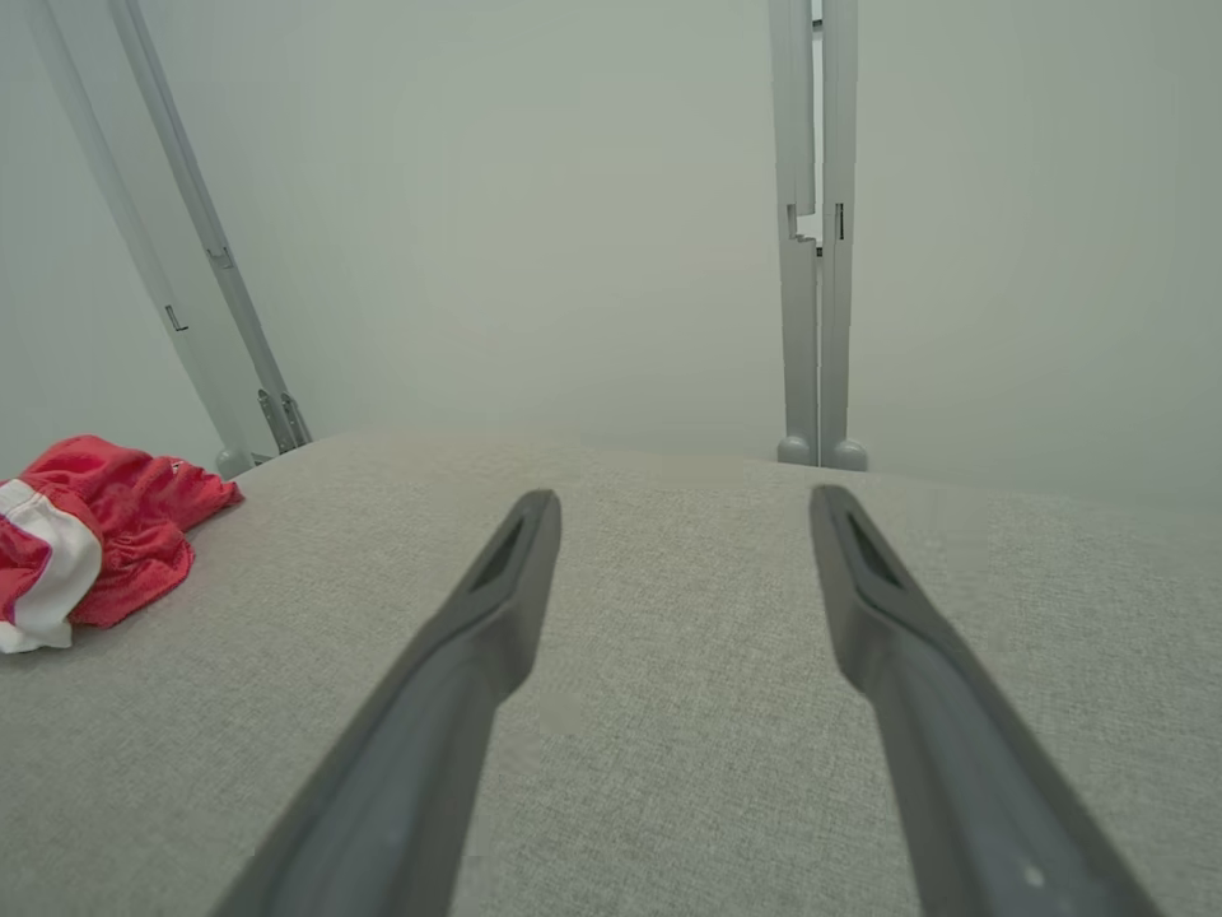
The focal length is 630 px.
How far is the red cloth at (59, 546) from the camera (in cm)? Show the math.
Actual span ≈ 9.9 cm
Edge pixels: (20, 475), (104, 627)
Span in the image = sqrt((104 - 20)^2 + (627 - 475)^2) = 174 px
Distance = focal length * actual span / span in the image = 630 * 9.9 / 174 = 35.8 cm
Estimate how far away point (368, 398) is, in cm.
111.5
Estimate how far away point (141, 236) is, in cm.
81.4
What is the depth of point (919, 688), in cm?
7.3
